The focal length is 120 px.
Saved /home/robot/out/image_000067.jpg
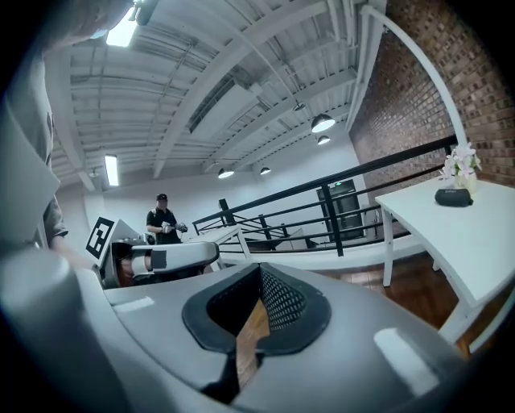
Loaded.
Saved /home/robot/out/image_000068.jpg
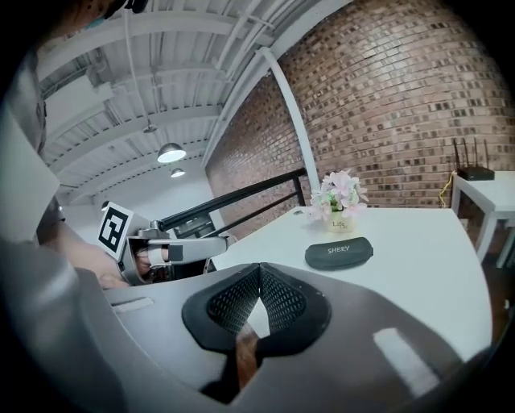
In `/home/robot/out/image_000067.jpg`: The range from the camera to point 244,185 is 5.85 meters.
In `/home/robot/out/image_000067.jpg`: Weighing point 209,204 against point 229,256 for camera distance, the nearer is point 229,256.
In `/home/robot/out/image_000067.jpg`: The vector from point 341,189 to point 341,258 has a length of 4.85 meters.
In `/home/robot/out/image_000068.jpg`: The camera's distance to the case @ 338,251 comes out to 0.22 meters.
